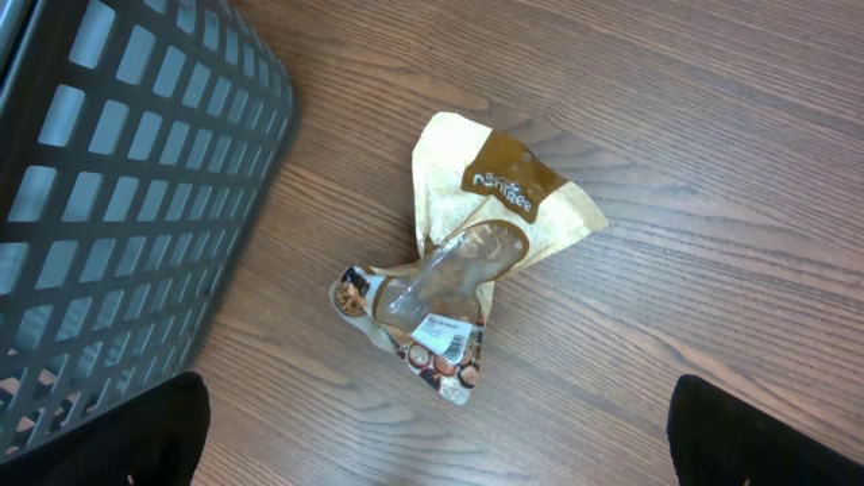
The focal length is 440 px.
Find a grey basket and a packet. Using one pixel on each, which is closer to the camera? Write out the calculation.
Grey basket: pixel (151, 108), depth ~ 23.6 cm
Packet: pixel (502, 213), depth ~ 32.6 cm
Depths: 23.6 < 32.6
Closer to the camera: grey basket
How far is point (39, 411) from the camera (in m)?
0.263
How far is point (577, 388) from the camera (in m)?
0.378
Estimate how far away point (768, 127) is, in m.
0.349
